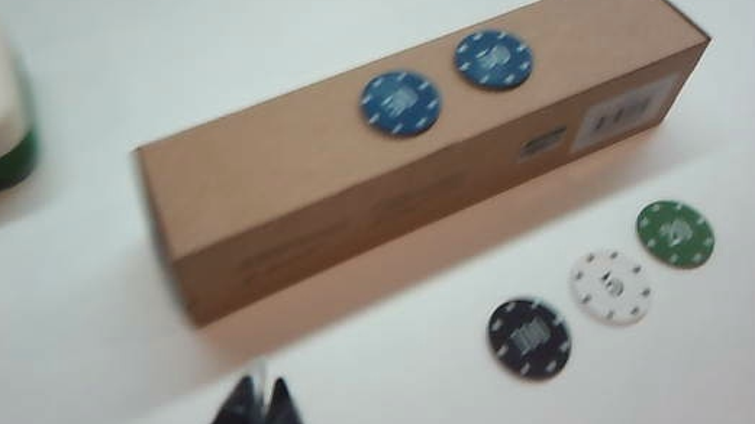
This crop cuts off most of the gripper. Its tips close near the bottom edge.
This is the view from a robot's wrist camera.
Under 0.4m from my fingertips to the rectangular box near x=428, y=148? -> Yes.
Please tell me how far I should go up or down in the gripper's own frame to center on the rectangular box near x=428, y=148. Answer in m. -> Go 0.071m down.
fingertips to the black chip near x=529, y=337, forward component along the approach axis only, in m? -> About 0.169m.
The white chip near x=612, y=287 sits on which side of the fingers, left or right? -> Confirmed: right.
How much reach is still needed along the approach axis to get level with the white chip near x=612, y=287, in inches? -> Approx. 7.6in.
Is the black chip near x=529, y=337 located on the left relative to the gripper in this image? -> No.
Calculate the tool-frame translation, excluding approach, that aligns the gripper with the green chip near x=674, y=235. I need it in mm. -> Shift 192mm to the right and 133mm down.
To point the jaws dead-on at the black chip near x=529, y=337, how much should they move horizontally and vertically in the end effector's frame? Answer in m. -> Move the gripper 0.107m to the right and 0.158m down.
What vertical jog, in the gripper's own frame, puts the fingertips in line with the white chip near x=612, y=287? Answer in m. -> For the arm to point straight at the white chip near x=612, y=287, its up/down shift in the gripper's frame is 0.146m down.
